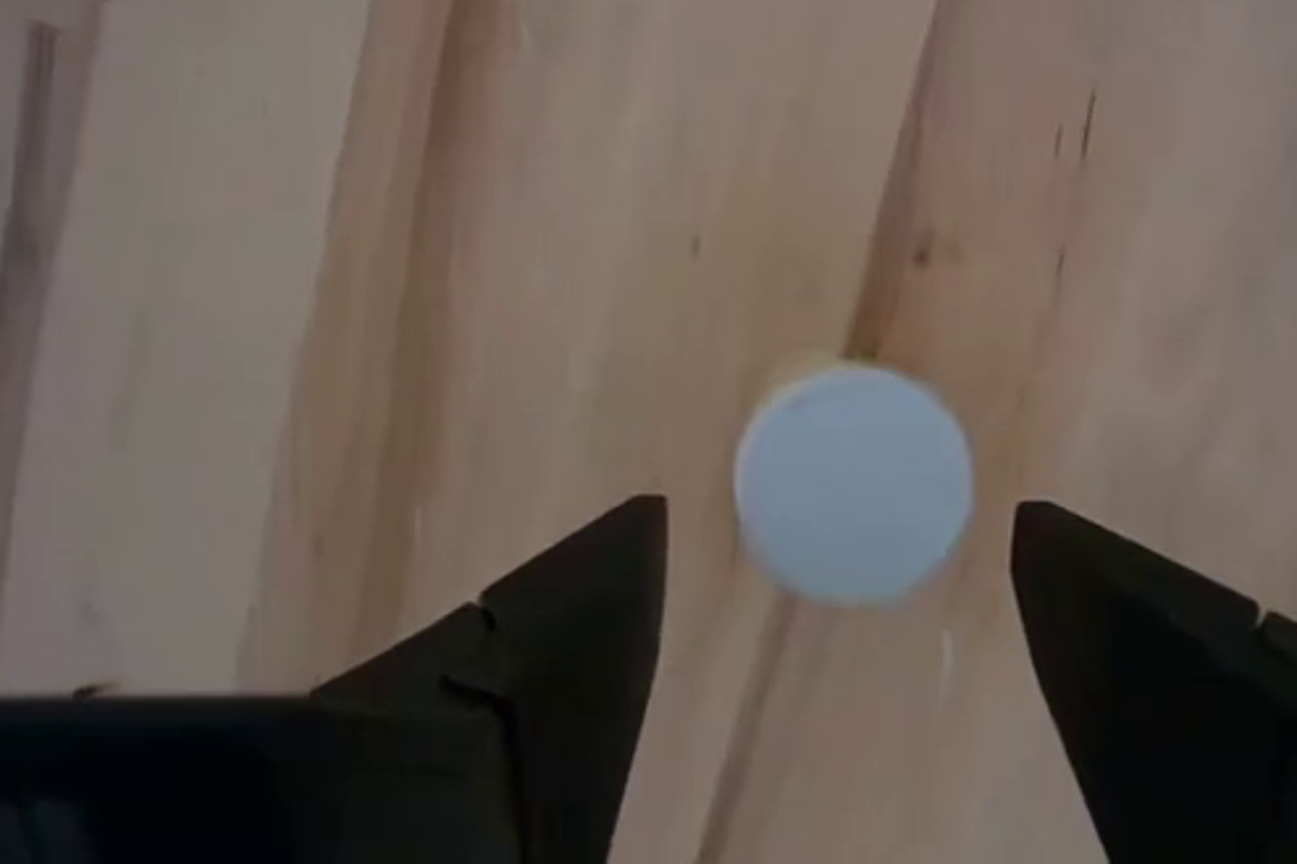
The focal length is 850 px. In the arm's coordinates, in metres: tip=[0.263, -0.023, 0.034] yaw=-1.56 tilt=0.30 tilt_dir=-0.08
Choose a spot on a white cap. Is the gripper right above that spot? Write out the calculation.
White cap: at (851, 447)
Where the gripper would land: (856, 546)
Error right in the image ≈ -0.001 m
Error up in the image ≈ 0.013 m
Image right, in the arm's axes = (cos(yaw), sin(yaw)) = (cos(-1.56), sin(-1.56)) = (0.011, -1.000)
Image up, in the arm's axes = (-sin(yaw), cos(yaw)) = (1.000, 0.011)
Move = error right × image right + error up × image up = -0.001 × (0.011, -1.000) + 0.013 × (1.000, 0.011) = (0.013, 0.001) m
Target = tip + move = (0.263, -0.023) + (0.013, 0.001) = (0.276, -0.022) m
Distance to move = √(0.013² + 0.001²) = 0.013 m
Lined up (within 0.02 m)? 0.013 < 0.02, so yes
